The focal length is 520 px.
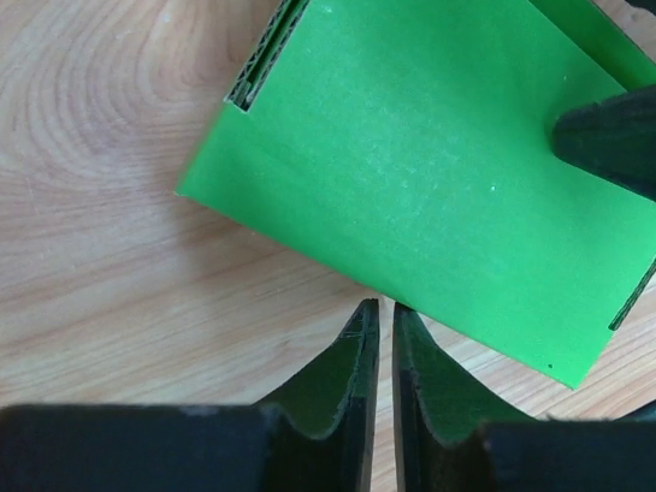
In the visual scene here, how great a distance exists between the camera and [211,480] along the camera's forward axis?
0.032m

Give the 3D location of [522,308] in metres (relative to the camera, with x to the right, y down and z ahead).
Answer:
(0.053, 0.017, 0.135)

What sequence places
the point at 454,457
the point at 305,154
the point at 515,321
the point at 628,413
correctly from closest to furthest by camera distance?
the point at 454,457
the point at 305,154
the point at 515,321
the point at 628,413

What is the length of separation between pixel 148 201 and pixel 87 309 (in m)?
0.033

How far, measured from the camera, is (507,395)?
0.587ft

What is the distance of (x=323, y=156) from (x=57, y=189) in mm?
67

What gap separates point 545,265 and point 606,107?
0.148ft

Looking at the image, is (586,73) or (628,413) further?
(628,413)

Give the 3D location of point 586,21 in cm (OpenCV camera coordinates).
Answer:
(6.3, -5.5, 11.9)

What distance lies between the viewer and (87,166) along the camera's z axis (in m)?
0.134

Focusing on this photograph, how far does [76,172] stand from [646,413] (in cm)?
21.6

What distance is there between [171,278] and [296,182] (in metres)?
0.051

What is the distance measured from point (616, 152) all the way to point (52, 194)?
13.1 cm

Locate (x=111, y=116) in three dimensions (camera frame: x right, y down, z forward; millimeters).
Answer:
(-51, -31, 131)

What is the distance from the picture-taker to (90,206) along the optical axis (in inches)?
5.38

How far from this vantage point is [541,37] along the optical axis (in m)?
0.115

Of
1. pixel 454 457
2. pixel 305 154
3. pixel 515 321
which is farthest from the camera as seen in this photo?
pixel 515 321

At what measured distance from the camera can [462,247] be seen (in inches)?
4.99

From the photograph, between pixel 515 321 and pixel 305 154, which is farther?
pixel 515 321

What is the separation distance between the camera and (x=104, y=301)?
14.4 cm

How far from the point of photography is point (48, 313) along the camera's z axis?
0.467ft

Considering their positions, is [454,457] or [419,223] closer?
[454,457]

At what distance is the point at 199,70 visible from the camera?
0.431 feet
